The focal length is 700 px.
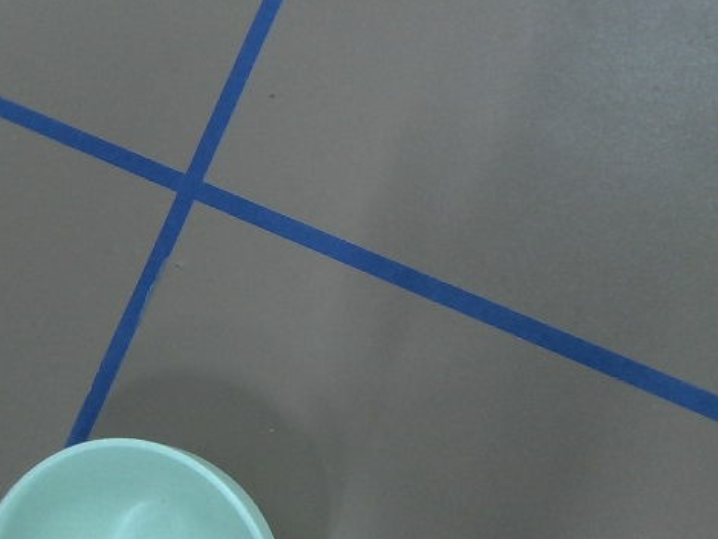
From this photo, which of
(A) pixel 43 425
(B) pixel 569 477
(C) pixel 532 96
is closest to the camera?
(B) pixel 569 477

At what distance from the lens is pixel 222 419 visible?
334 mm

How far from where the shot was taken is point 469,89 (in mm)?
331

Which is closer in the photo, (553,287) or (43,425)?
(553,287)

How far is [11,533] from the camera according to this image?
0.965ft

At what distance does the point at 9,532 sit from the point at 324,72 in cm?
25.1

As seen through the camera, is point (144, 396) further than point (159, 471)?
Yes

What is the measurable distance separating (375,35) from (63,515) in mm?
265

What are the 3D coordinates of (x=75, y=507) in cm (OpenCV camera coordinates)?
(-12.8, 10.7, 31.2)

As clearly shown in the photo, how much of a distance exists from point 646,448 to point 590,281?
0.245 feet

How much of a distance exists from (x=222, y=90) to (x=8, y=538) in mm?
227

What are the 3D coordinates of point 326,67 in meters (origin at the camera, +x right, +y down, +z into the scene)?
(-0.016, -0.098, 0.346)

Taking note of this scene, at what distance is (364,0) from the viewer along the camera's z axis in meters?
0.347

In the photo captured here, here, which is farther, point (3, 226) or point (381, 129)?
point (3, 226)

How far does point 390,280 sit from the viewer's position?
327 millimetres

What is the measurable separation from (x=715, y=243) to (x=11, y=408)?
1.130ft

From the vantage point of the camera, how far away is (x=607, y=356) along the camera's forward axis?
30.5 cm

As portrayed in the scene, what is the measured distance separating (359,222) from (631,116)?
0.426ft

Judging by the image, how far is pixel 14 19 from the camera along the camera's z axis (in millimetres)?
383

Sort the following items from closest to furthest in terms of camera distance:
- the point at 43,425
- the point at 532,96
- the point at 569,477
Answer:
the point at 569,477 → the point at 532,96 → the point at 43,425

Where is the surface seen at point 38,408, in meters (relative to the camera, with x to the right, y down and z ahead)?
(-0.162, 0.071, 0.353)

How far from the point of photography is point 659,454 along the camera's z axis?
0.973 feet

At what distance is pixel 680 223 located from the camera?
30.6cm
